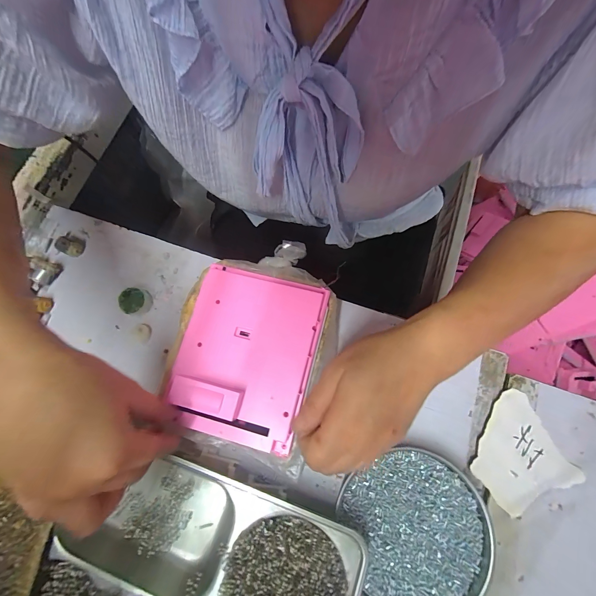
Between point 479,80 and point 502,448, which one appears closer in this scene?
point 479,80

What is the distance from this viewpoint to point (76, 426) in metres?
0.154

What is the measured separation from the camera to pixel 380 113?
8.20 inches

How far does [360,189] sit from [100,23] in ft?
0.675

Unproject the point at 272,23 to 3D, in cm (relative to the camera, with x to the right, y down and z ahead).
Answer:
(-1.5, -15.6, 16.8)

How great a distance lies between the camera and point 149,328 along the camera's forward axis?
0.332 m

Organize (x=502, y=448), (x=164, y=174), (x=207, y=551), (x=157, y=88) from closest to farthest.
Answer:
(x=157, y=88) < (x=207, y=551) < (x=502, y=448) < (x=164, y=174)

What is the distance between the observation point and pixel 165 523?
265 millimetres

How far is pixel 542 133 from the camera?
204 mm

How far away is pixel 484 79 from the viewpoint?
179 millimetres

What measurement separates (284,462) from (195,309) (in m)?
0.171

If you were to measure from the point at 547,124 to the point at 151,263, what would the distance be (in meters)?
0.399

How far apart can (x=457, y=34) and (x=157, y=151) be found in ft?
2.648

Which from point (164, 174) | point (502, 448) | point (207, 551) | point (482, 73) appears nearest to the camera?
point (482, 73)

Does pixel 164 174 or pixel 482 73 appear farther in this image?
pixel 164 174

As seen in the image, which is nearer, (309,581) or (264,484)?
(309,581)

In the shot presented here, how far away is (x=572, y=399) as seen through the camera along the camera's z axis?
0.286m

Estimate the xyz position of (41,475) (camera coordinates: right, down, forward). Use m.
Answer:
(-0.142, 0.098, 0.151)

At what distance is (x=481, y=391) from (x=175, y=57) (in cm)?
39.1

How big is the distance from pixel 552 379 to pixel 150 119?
2.774 feet

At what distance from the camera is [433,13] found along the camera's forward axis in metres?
0.157

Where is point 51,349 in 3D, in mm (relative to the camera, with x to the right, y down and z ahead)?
(-145, 31, 164)

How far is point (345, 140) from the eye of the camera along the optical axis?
229 mm
